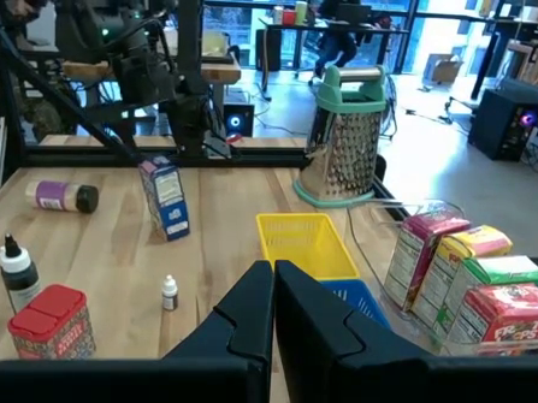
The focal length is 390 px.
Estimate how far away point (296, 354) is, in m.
0.079
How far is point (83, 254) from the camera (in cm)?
57.3
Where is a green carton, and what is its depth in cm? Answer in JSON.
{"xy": [512, 270], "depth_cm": 38.5}
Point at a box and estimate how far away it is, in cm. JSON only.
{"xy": [426, 226], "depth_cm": 45.7}
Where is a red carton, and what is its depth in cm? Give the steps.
Position in the image: (51, 331)
Edges: (9, 321), (89, 321)
Apparent span = 89 - 9 = 80 px
True span ≈ 7.4 cm
Depth = focal length * true span / apparent span = 390 * 7.4 / 80 = 36.1 cm
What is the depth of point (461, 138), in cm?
356.5
